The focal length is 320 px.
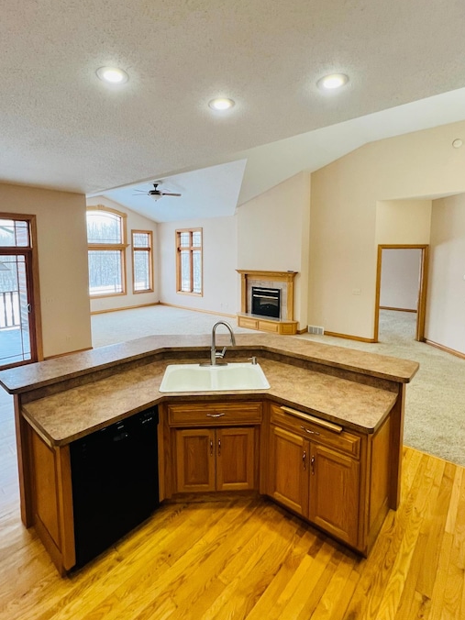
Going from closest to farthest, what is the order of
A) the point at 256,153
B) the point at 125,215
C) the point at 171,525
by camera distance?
the point at 171,525
the point at 256,153
the point at 125,215

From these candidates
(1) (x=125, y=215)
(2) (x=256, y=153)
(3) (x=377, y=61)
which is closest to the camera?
(3) (x=377, y=61)

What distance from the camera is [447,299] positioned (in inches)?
245

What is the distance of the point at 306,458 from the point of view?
2.15 metres

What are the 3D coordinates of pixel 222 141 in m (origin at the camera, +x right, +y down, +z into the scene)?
(-0.10, -1.64, 3.00)

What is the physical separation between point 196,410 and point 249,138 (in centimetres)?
241

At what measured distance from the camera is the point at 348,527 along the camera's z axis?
2065 millimetres

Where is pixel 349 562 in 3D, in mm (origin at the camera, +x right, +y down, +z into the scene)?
(688, 1477, 2087)

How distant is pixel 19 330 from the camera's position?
5.25 meters

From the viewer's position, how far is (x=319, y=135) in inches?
223

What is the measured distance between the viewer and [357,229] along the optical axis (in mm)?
6710

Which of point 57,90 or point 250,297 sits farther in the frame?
point 250,297

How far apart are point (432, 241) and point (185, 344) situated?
602 cm

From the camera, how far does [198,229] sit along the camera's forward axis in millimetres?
9850

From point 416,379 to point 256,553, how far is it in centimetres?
378

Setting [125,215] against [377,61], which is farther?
[125,215]

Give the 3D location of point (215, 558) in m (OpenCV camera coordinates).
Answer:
(-0.11, 1.48, 2.09)

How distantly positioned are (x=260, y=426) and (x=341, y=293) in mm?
5370

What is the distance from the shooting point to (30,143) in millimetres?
2931

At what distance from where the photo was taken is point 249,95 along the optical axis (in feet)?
6.82

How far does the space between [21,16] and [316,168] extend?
6.56 metres

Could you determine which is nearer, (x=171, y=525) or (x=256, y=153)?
(x=171, y=525)

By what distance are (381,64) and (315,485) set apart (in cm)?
252
